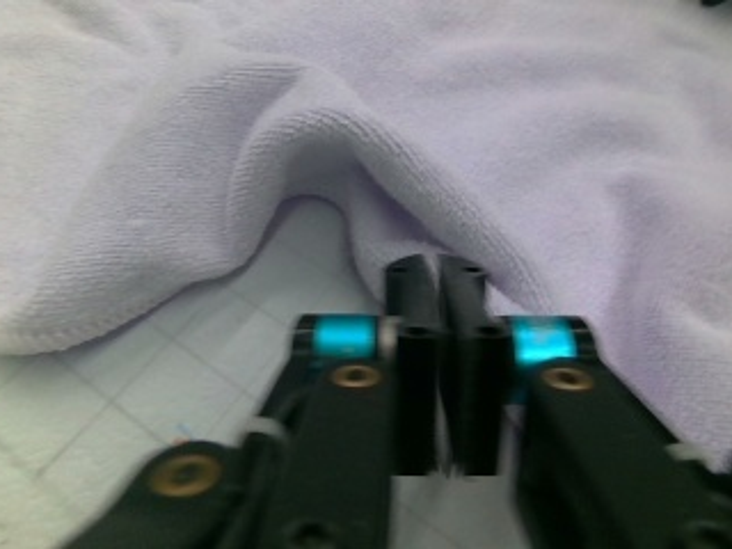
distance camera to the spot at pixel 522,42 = 20.4 centimeters
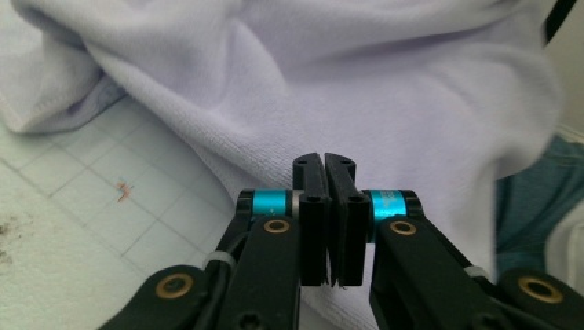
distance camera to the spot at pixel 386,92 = 17.7 centimeters
